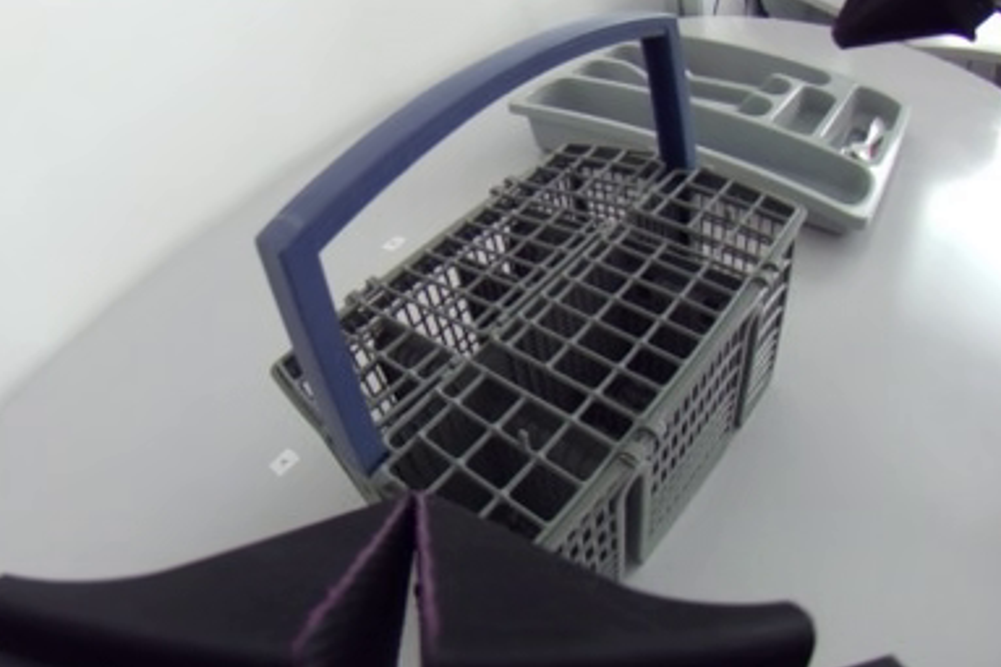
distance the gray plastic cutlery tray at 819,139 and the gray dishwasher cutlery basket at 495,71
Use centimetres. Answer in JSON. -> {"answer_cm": 41}
